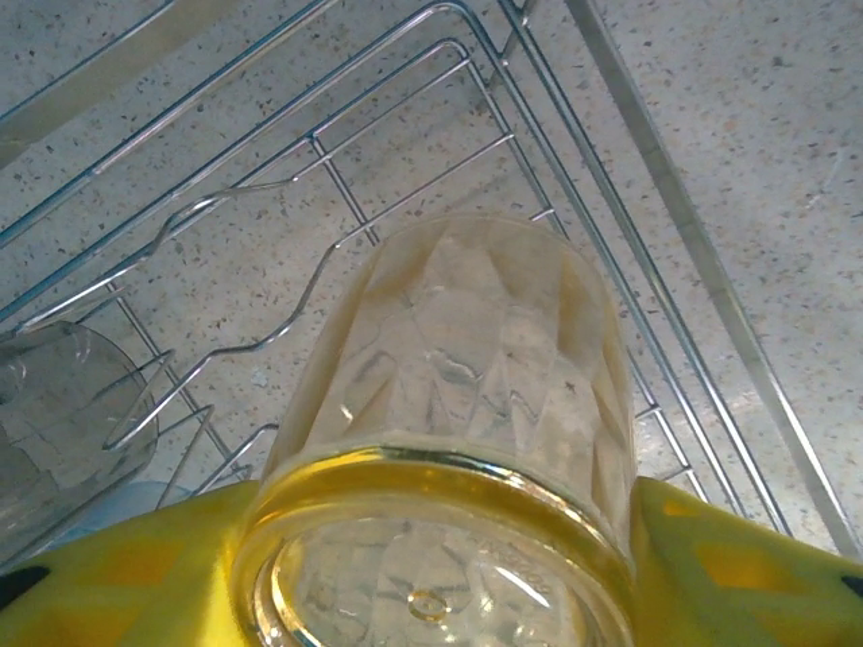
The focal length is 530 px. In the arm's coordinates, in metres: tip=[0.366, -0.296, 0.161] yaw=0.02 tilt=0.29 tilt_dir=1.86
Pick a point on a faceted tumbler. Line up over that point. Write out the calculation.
Faceted tumbler: at (441, 504)
Spot straight below the gripper: (438, 515)
Gap right in the picture ~ 0.003 m
Gap up in the picture ~ 0.018 m
Picture right, in the arm's axes = (cos(yaw), sin(yaw)) = (cos(0.02), sin(0.02)) = (1.000, 0.020)
Picture up, in the arm's axes = (-sin(yaw), cos(yaw)) = (-0.020, 1.000)
Move = gap right * picture right + gap up * picture up = 0.003 * (1.000, 0.020) + 0.018 * (-0.020, 1.000) = (0.003, 0.018) m
Target = tip + move = (0.366, -0.296) + (0.003, 0.018) = (0.369, -0.278) m
Distance to move = sqrt(0.003**2 + 0.018**2) = 0.018 m
Lined up already (within 0.02 m)? 0.018 < 0.02, so yes
